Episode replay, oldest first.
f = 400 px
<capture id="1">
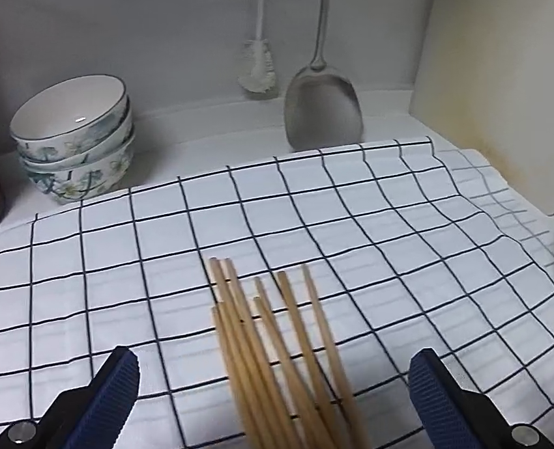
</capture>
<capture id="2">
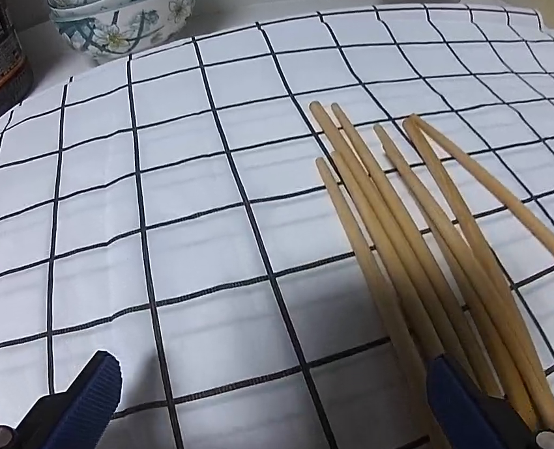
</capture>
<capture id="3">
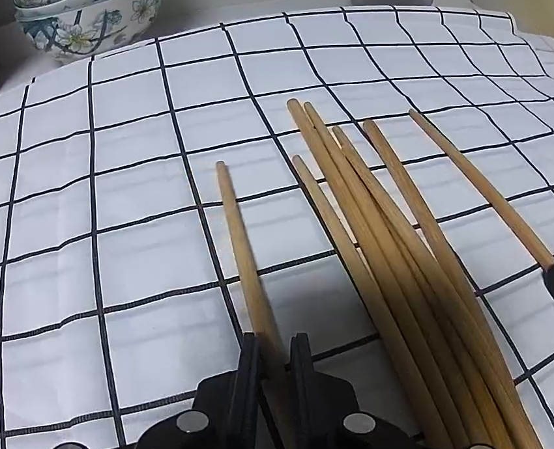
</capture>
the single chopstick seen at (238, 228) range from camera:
6.5 inches
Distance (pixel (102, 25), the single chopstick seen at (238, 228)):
7.1 inches
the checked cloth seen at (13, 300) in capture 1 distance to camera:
10.2 inches
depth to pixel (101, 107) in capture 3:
8.4 inches
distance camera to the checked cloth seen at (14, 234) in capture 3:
6.2 inches
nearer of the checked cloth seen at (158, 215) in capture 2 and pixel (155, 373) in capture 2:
pixel (155, 373) in capture 2
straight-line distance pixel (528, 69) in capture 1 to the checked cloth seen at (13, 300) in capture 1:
22.1 inches
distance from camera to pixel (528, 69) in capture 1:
14.6 inches
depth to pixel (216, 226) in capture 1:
13.2 inches
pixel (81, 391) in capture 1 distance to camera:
3.2 inches
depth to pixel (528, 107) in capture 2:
9.1 inches
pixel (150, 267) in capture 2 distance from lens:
6.2 inches
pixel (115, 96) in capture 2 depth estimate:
9.0 inches
